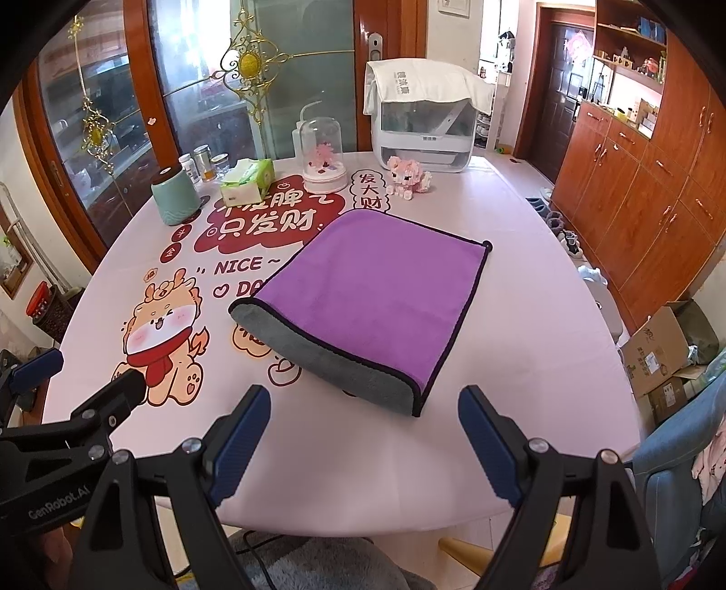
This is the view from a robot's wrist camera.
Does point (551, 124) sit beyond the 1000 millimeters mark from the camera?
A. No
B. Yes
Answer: B. Yes
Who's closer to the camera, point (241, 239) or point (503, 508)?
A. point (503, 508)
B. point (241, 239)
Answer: A. point (503, 508)
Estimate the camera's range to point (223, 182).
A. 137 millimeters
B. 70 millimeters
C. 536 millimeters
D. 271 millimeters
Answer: C. 536 millimeters
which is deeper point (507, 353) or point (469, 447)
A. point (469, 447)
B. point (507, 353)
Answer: B. point (507, 353)
